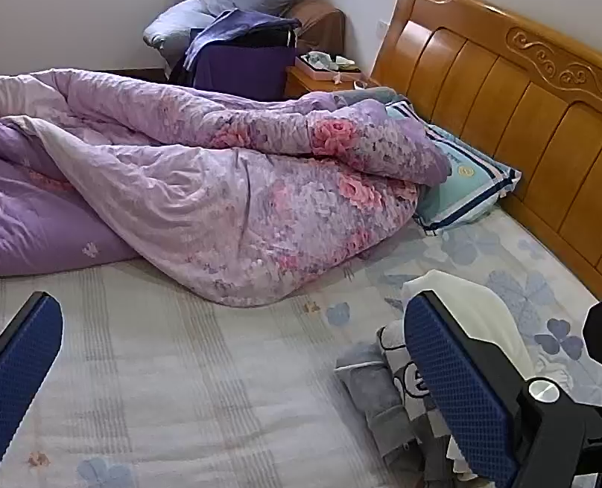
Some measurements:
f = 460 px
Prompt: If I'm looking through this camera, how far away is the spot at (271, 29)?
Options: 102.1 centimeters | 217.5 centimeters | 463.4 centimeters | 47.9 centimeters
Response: 217.5 centimeters

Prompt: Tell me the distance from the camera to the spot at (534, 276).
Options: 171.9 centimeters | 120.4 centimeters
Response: 120.4 centimeters

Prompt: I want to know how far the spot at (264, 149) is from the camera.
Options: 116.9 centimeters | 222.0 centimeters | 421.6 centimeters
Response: 116.9 centimeters

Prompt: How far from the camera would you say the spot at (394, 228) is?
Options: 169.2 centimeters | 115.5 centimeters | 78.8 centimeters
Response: 115.5 centimeters

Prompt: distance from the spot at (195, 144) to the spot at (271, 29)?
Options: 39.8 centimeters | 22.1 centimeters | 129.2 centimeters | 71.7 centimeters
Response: 129.2 centimeters

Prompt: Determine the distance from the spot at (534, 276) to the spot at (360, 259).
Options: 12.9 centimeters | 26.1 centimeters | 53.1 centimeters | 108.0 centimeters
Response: 53.1 centimeters

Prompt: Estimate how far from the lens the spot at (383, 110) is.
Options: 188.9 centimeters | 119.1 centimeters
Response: 119.1 centimeters

